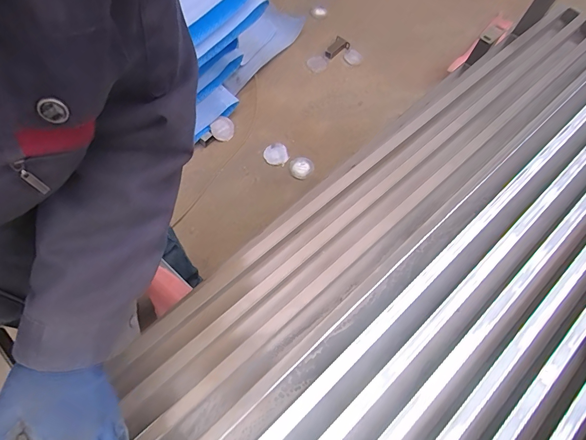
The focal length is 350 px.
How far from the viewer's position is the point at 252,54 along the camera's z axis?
71.15 inches

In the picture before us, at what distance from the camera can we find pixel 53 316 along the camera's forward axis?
0.314 meters

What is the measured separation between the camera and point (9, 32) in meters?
0.167

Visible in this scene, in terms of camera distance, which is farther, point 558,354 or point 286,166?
point 286,166

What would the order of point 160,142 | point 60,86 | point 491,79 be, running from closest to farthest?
point 60,86 < point 160,142 < point 491,79

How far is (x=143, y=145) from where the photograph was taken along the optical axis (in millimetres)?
318

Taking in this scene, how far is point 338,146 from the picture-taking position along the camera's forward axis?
159.1 cm

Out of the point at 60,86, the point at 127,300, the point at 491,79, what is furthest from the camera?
the point at 491,79

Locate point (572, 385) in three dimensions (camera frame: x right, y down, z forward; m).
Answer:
(0.393, 0.232, 0.489)

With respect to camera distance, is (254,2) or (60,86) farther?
(254,2)

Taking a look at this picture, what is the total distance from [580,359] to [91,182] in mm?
670

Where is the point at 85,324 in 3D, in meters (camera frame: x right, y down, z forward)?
(-0.196, 0.099, 0.329)

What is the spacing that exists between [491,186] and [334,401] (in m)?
0.476

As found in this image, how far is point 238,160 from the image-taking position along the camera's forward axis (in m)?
1.548

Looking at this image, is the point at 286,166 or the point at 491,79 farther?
the point at 286,166

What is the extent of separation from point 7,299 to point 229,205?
1055 millimetres

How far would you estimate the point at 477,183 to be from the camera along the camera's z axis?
2.134 ft

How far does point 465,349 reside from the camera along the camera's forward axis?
49.8cm

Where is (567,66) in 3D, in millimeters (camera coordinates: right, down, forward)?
(624, -349, 790)

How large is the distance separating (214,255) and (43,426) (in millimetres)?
1012

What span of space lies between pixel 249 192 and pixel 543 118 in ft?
3.414

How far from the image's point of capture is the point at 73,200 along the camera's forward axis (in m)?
0.318

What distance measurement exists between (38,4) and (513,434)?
2.067ft
